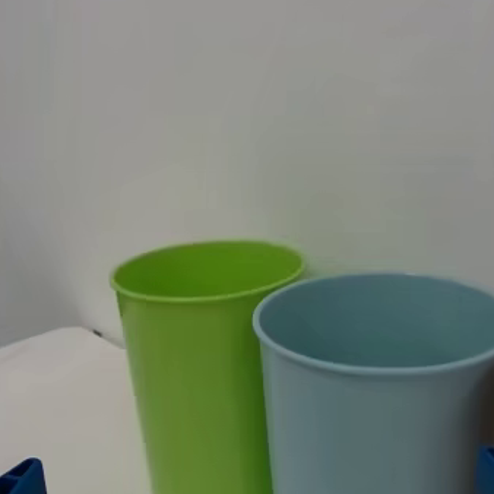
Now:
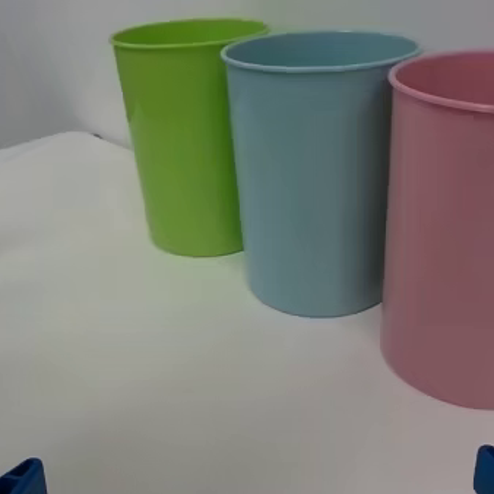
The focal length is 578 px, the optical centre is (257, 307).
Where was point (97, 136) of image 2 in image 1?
[96, 334]
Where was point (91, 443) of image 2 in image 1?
out of view
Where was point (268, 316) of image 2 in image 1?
out of view
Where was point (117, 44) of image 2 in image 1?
[120, 290]
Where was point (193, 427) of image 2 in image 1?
out of view
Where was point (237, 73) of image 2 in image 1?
[279, 364]
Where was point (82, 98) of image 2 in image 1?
[82, 294]
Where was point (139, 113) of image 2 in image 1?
[145, 368]
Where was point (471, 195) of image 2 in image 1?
out of view
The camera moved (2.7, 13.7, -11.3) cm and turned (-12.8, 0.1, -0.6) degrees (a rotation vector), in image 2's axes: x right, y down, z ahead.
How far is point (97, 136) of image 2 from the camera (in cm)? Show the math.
Match in image 1: (96, 334)
Lens distortion: small
Without the rotation = (96, 334) rotated by (12.8, -0.1, 0.6) degrees = (93, 202)
Parallax in y = 202 − 136 = 66 px
Pixels from centre = 202 − 307 = -105 px
Depth = (focal length × move down − pixels from centre × move ahead) / parallax = (578 × 13.7 − (-105) × (-11.3)) / 66 = (7918.6 − 1186.5) / 66 = 6732.1 / 66 = 102.0 cm
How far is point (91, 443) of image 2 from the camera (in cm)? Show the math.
Match in image 1: out of view, so can't triangulate
Depth by eye ≈ 41.8 cm
